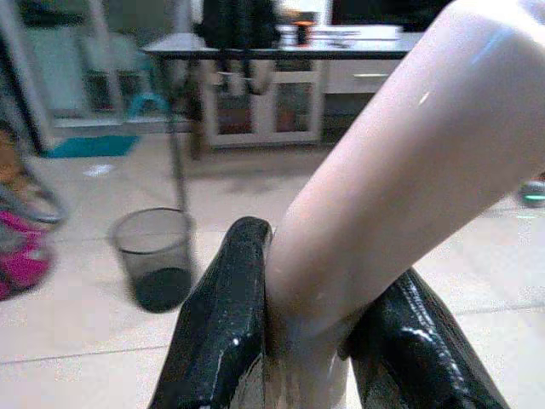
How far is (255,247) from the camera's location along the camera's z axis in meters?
0.069

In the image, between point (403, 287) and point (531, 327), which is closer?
point (403, 287)

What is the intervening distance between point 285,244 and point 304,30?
1.388 m

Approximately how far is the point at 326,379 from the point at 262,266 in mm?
36

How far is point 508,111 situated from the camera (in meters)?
0.070

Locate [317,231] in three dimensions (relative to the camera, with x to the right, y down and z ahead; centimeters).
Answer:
(0.8, 0.5, 6.0)

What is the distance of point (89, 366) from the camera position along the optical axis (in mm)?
892

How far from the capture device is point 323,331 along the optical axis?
6.7cm

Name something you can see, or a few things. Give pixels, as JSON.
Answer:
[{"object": "pale dustpan handle", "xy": [400, 170]}]

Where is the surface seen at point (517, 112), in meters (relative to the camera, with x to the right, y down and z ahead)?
(0.049, -0.018, 0.070)

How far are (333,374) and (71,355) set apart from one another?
106.4 centimetres

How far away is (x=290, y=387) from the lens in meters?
0.074

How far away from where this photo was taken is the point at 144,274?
0.957 meters

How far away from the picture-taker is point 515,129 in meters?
0.072

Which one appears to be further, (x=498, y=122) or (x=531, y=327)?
(x=531, y=327)

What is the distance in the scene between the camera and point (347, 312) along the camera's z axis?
6.5 cm
